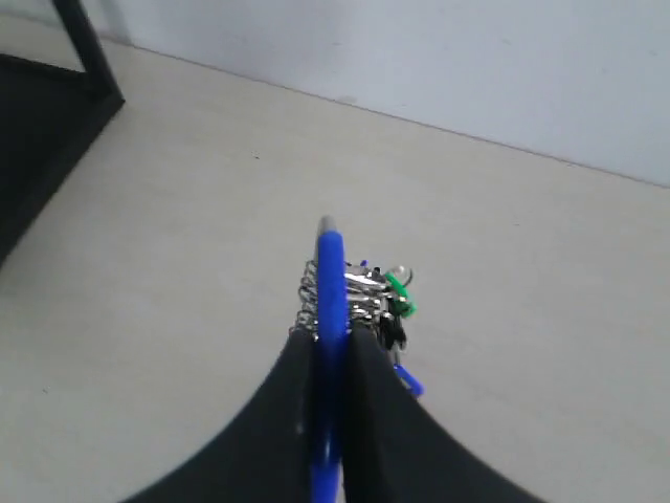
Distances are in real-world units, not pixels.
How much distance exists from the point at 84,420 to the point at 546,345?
1.073 feet

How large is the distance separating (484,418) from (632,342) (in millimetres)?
129

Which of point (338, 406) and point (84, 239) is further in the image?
point (84, 239)

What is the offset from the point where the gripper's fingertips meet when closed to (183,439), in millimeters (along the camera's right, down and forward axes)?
(-98, 106, 223)

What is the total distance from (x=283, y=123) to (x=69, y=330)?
0.264 metres

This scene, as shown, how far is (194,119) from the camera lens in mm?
514

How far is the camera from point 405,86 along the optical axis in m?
0.481

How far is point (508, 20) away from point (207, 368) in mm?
344

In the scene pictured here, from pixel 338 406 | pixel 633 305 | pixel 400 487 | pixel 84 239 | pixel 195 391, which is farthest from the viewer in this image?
pixel 84 239

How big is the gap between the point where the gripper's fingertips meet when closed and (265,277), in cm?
29.7

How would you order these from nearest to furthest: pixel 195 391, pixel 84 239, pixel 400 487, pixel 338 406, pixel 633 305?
pixel 400 487
pixel 338 406
pixel 195 391
pixel 633 305
pixel 84 239

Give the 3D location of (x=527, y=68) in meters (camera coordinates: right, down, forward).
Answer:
(0.158, -0.132, 0.426)

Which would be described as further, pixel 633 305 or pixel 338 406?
pixel 633 305

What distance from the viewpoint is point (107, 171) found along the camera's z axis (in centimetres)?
47.6

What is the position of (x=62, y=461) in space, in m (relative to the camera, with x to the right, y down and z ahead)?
(-0.175, 0.149, 0.336)

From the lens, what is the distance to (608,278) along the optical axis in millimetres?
409

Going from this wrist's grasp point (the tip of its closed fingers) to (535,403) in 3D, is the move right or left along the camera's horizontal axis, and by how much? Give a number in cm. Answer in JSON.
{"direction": "right", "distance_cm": 13.8}

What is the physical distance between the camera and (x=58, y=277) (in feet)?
1.355

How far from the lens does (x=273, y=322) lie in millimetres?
389

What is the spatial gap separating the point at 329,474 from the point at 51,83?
0.543 meters

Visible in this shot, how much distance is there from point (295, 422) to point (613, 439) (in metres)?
0.341

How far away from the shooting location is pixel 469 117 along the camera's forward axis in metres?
0.483

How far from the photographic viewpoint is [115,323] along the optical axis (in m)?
0.390

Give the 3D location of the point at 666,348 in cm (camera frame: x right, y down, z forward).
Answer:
(24.0, 8.5, 37.6)

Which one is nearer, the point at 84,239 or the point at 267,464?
the point at 267,464

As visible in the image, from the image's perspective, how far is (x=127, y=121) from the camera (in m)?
0.513

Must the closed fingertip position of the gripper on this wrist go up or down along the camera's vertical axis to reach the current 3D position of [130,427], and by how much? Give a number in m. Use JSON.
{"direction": "down", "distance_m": 0.099}
